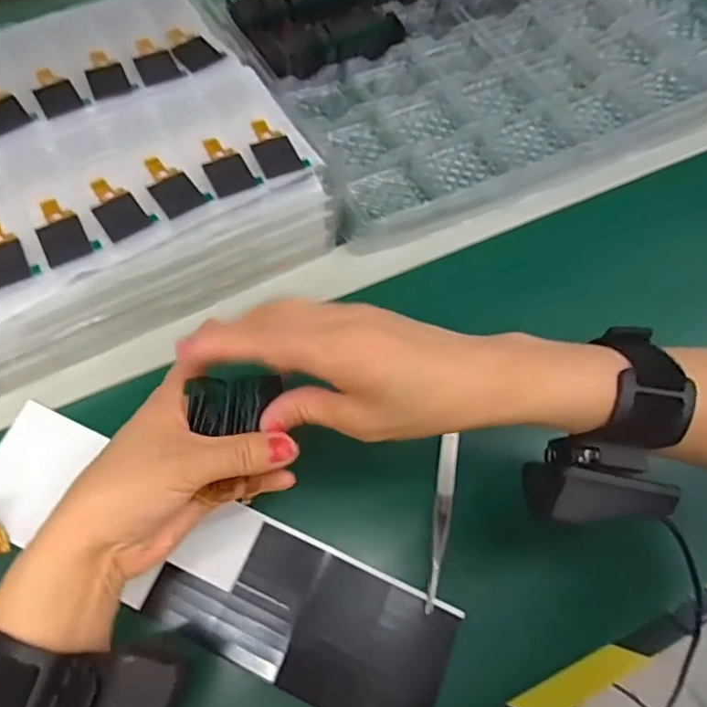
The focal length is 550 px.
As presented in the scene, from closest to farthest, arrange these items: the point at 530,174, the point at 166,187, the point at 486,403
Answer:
the point at 486,403
the point at 166,187
the point at 530,174

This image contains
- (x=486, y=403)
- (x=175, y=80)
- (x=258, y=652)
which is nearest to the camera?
(x=486, y=403)

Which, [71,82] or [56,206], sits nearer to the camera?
[56,206]

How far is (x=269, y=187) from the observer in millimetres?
372

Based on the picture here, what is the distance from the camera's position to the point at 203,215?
0.354m

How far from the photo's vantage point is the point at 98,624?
0.744 feet

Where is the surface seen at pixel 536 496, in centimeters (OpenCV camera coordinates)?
(9.0, 7.2, 28.8)

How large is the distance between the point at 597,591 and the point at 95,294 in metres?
0.397

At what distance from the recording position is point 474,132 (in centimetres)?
50.6

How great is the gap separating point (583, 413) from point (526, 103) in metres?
0.369

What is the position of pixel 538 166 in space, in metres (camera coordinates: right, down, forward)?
(0.150, -0.154, 0.495)

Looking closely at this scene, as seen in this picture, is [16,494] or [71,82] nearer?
[16,494]

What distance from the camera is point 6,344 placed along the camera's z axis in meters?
0.319

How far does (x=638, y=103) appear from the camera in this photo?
1.771 feet

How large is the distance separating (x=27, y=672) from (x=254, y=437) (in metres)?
0.132

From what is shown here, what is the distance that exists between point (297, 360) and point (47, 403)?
0.722ft

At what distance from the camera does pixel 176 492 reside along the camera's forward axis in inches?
9.31

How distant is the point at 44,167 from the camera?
0.353 meters

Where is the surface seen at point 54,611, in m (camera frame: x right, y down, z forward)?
(-0.123, 0.107, 0.209)

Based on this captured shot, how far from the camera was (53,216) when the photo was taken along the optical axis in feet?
1.096

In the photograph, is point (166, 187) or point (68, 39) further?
point (68, 39)

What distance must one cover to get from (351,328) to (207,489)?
11.1cm

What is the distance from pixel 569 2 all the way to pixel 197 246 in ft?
1.615
